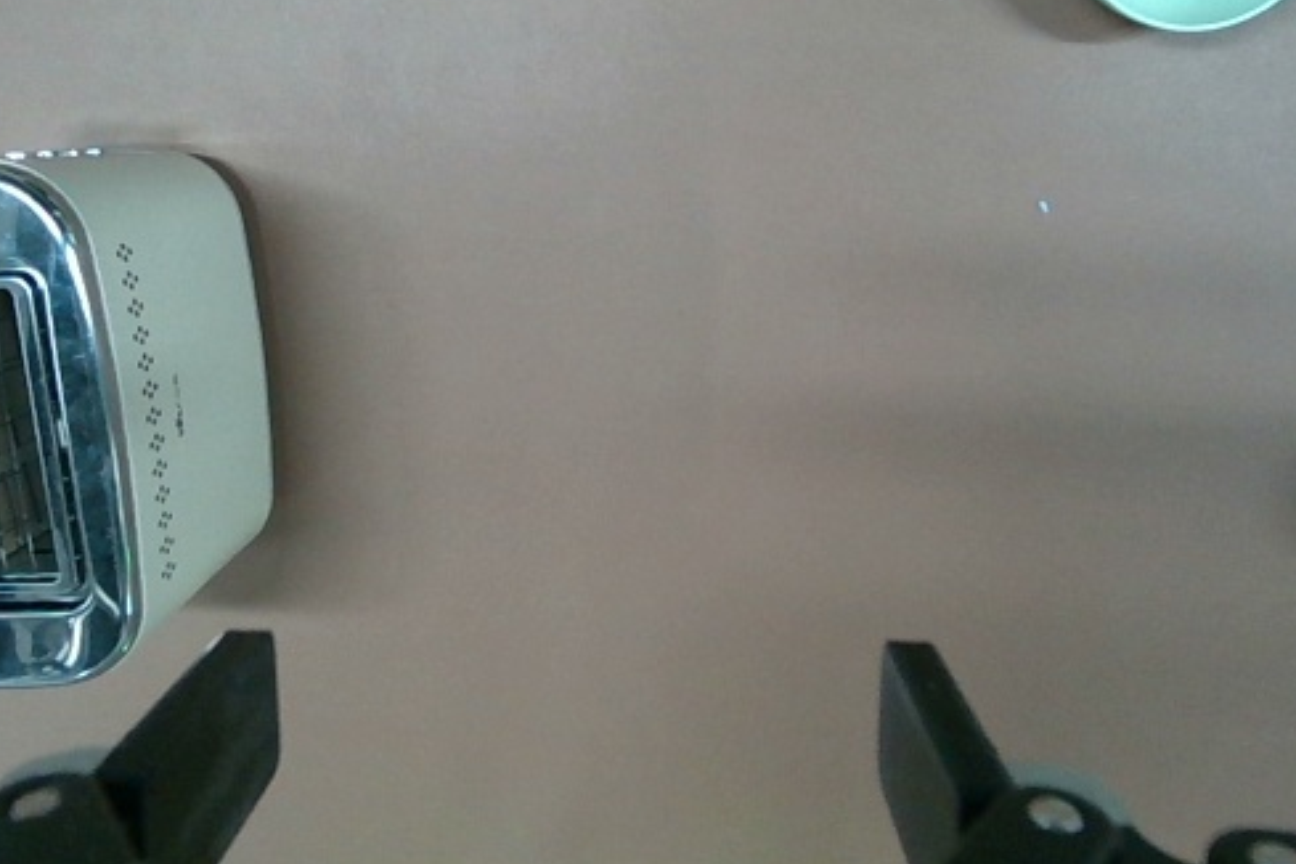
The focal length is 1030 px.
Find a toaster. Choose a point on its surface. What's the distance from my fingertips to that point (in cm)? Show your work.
Where the fingertips would meet: pixel (579, 696), depth ≈ 16.4 cm
Toaster: pixel (67, 290), depth ≈ 44.5 cm
Forward = object depth − fingertip depth = 44.5 − 16.4 = 28.1 cm
Right of the fingertips ≈ -24.1 cm
Down from the fingertips ≈ -7.0 cm
Total distance = √(forward² + right² + down²) = √(28.1² + (-24.1)² + (-7.0)²) = 37.7 cm
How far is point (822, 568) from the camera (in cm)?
63.6
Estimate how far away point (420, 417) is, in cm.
63.4
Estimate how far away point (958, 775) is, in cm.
11.4
